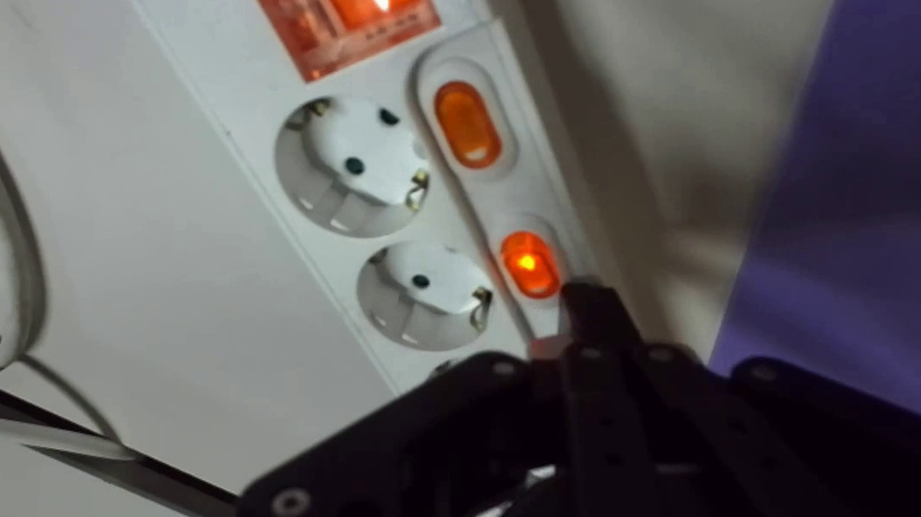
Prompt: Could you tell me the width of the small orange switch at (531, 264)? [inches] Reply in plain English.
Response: Just about 0.5 in.

